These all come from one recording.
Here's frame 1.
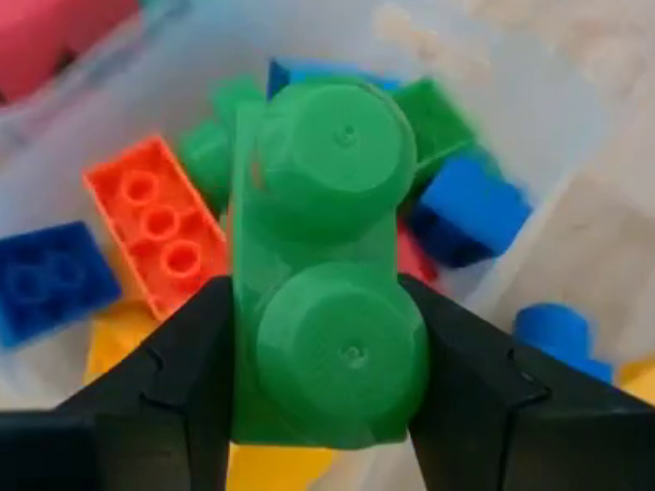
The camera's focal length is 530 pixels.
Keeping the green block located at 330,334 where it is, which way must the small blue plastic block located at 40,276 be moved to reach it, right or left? right
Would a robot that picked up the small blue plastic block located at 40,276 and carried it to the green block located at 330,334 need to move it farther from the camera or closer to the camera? closer
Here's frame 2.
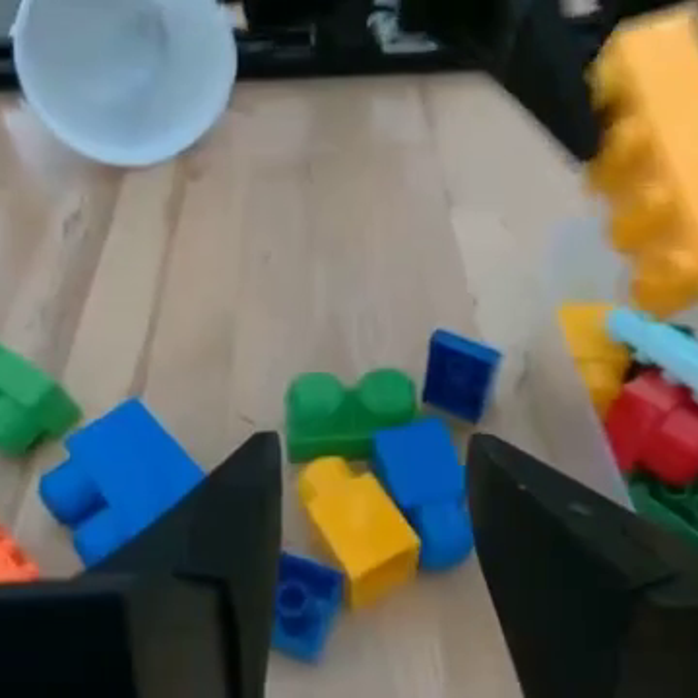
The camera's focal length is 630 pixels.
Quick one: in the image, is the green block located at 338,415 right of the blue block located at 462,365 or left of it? left
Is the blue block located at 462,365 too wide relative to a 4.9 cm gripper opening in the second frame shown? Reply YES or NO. NO
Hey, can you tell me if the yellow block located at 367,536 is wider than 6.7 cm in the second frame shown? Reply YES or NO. NO
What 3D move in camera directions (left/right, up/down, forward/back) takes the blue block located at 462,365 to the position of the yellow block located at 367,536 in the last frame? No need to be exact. left 5 cm / down 7 cm / back 5 cm
